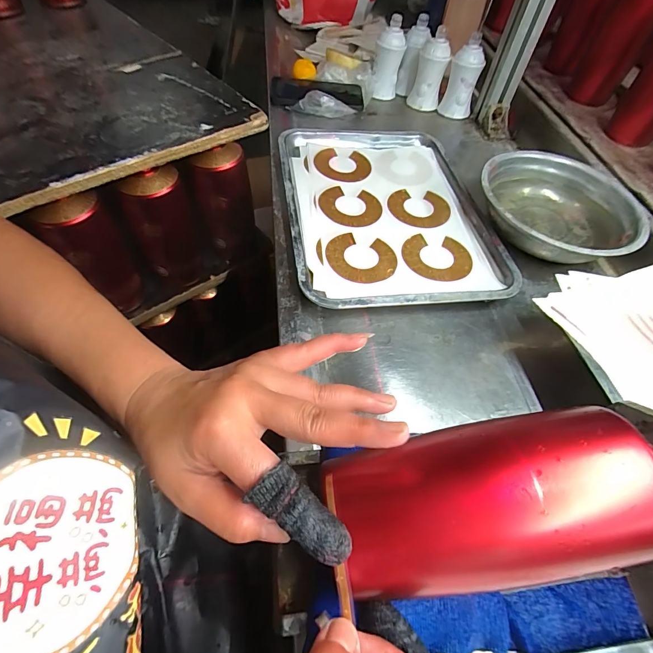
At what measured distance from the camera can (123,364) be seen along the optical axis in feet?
0.789

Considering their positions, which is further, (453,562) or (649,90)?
(649,90)

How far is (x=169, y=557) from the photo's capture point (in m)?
0.241

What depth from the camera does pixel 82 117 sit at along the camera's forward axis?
1.392 feet

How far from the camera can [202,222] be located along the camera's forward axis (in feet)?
1.724

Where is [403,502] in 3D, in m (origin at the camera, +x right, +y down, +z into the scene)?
(0.041, 0.094, 0.195)

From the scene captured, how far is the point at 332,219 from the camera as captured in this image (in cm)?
46.9

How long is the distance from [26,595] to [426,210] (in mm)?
510

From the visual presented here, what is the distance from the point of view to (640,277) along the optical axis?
369 millimetres

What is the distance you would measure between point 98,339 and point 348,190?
0.376 metres

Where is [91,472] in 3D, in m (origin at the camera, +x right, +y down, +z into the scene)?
(-0.118, 0.073, 0.182)

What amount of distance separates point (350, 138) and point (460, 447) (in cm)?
51.5

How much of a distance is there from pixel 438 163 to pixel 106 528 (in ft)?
1.964

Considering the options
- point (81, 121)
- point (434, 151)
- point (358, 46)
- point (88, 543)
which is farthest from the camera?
point (358, 46)

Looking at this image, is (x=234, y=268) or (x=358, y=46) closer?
(x=234, y=268)

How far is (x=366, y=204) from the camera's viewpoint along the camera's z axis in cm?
49.3

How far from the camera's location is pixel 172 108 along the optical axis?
446mm

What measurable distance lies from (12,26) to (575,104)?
1.004m

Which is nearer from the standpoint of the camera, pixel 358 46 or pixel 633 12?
pixel 633 12

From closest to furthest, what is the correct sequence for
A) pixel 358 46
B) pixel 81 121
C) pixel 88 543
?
pixel 88 543, pixel 81 121, pixel 358 46

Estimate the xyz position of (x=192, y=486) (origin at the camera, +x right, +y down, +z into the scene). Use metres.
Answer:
(-0.070, 0.084, 0.189)

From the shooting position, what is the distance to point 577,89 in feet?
2.271

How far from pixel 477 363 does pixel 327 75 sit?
1.973ft
